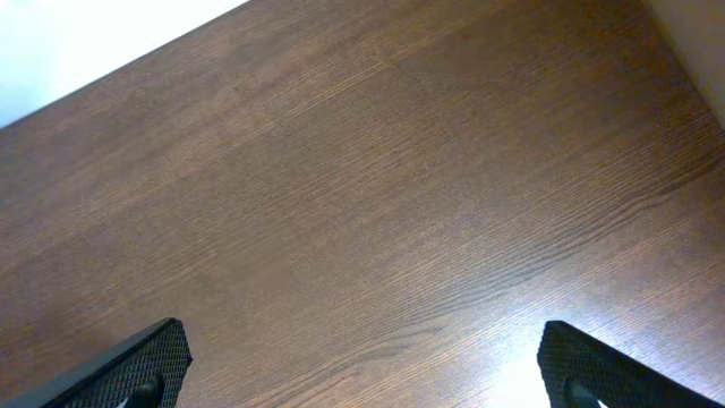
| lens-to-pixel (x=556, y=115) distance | 39.9 centimetres. |
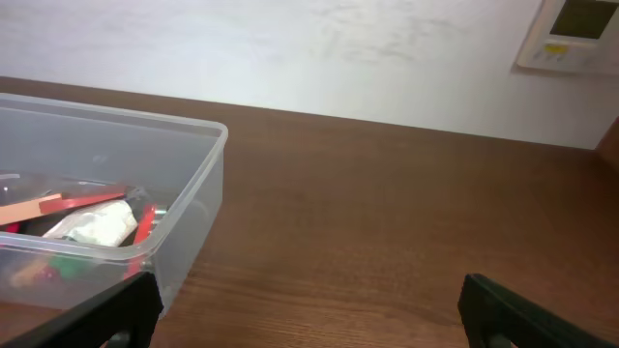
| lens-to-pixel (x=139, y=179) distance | 38.0 centimetres. |
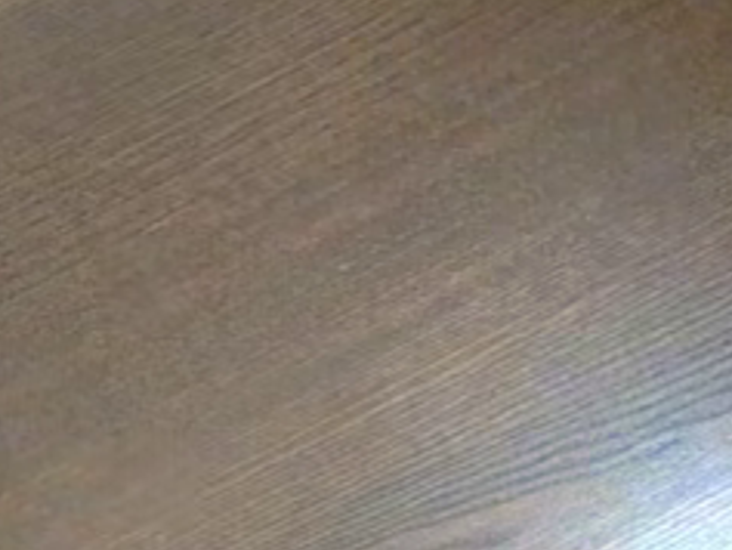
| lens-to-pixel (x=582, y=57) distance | 39.9 centimetres. |
